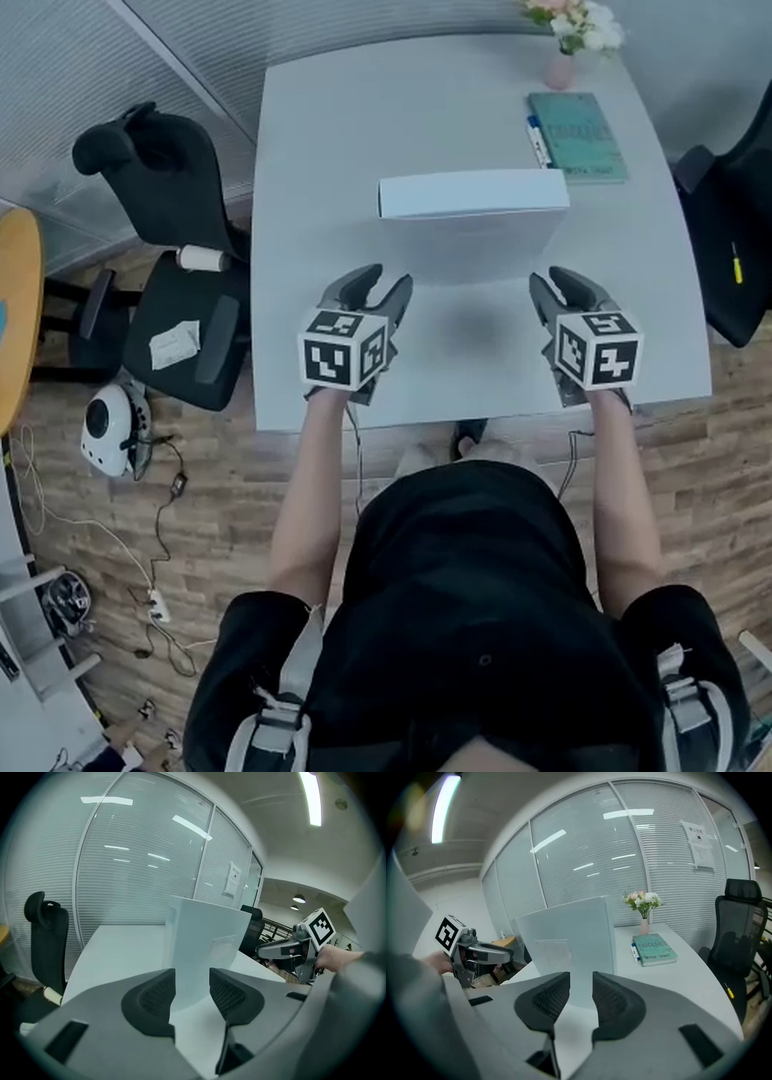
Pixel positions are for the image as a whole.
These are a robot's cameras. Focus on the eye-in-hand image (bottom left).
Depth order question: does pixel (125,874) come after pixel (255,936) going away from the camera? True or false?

false

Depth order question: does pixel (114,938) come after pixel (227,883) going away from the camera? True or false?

false

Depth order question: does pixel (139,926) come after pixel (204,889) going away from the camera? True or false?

false

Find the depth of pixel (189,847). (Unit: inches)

30.9 in

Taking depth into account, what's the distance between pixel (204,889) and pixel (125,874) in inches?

34.0 in

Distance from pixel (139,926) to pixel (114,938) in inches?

12.1 in

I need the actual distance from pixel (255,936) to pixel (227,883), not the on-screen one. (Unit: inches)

36.9 in

